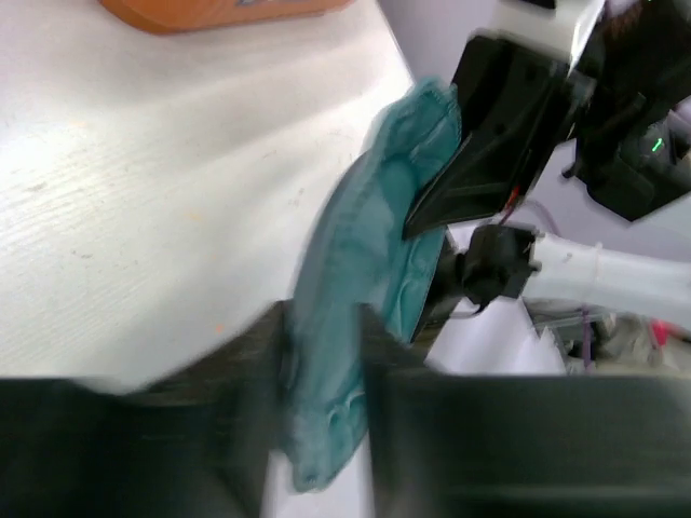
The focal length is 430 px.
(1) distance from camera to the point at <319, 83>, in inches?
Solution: 19.8 inches
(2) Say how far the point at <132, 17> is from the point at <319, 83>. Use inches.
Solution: 8.8 inches
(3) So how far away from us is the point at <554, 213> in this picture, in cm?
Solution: 73.5 centimeters
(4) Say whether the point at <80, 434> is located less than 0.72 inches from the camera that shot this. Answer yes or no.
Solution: No
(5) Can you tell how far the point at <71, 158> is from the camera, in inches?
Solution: 11.7 inches
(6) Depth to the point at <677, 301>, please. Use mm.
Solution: 427 millimeters
